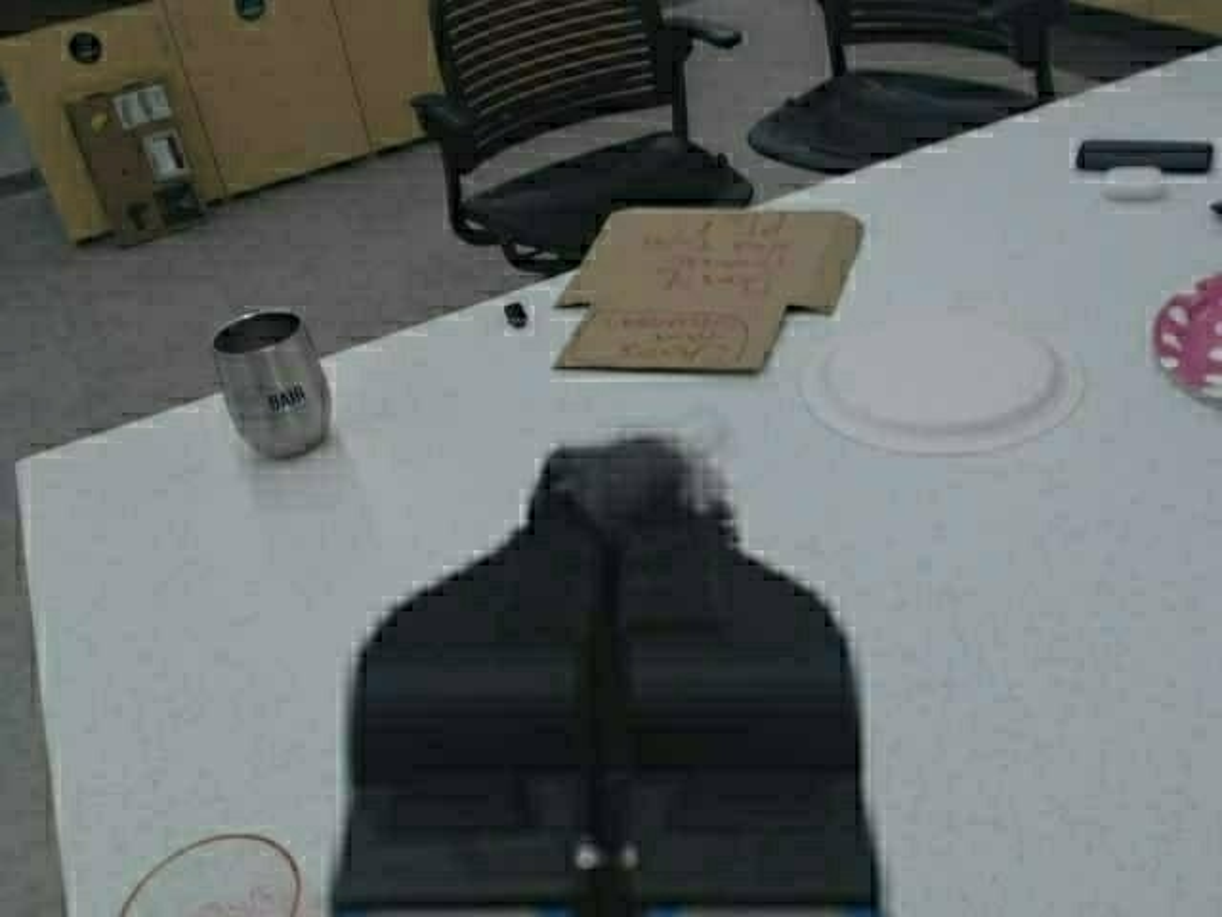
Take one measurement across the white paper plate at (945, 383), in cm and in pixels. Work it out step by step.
True size: about 21.1 cm
Edges: (802, 383), (1083, 383)
Size in the image = 1083 - 802 = 281 px
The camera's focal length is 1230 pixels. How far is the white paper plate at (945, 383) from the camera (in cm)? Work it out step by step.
Distance = focal length * true size / size in the image = 1230 * 21.1 / 281 = 92.4 cm
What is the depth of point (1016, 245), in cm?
112.0
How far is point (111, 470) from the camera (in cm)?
101.5
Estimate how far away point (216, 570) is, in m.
0.88
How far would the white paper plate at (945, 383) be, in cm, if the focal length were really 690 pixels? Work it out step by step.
Distance = focal length * true size / size in the image = 690 * 21.1 / 281 = 51.8 cm
